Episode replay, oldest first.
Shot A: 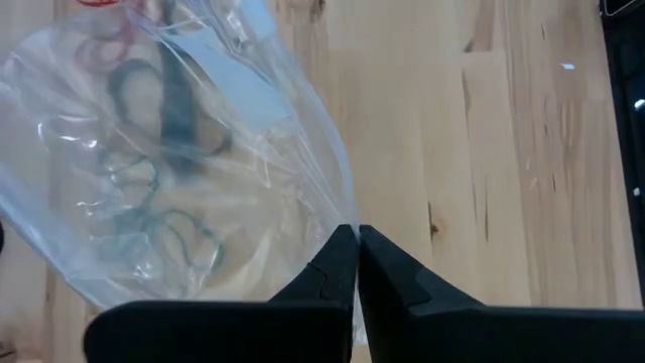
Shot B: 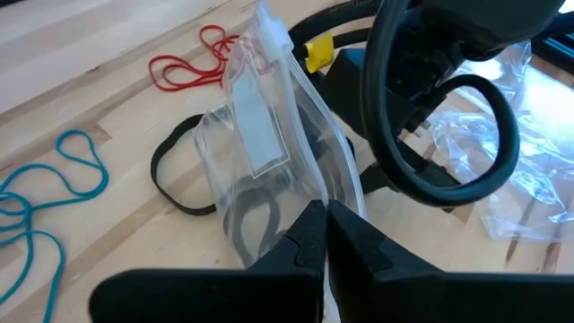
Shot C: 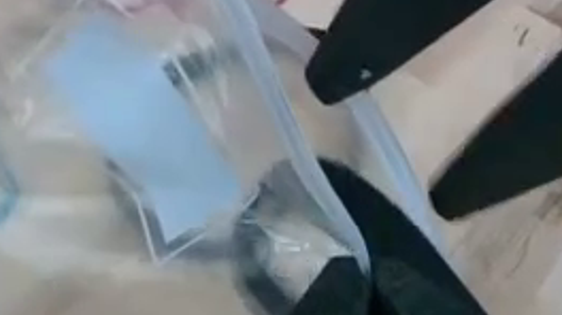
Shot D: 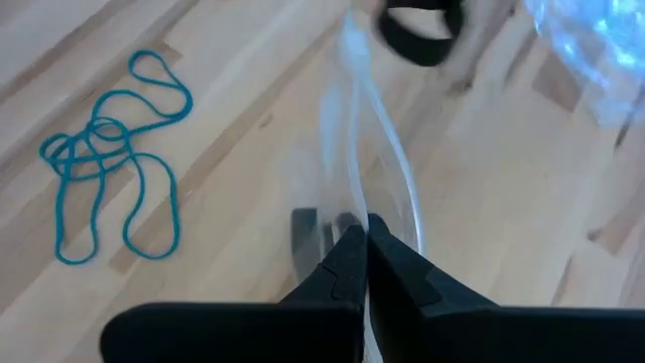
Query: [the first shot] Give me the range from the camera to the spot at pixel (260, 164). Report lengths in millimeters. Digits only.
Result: 332
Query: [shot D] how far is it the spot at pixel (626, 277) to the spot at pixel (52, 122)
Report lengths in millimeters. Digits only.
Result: 457
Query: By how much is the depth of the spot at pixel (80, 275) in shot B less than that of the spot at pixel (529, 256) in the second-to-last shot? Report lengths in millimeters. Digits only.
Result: 72
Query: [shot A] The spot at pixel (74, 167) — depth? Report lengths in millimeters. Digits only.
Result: 347
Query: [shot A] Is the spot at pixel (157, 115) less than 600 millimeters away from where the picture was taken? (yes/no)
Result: yes
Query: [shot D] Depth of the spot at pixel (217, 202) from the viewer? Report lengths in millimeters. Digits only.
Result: 239
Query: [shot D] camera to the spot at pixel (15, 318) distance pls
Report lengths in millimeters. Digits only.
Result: 205
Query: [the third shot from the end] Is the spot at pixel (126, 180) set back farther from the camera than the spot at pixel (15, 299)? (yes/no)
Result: yes
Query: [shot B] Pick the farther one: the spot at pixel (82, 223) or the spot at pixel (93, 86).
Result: spot at pixel (93, 86)
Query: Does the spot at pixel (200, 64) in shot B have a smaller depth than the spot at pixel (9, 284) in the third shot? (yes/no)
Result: no
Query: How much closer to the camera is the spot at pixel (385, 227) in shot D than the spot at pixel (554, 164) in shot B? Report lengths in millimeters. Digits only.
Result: 236
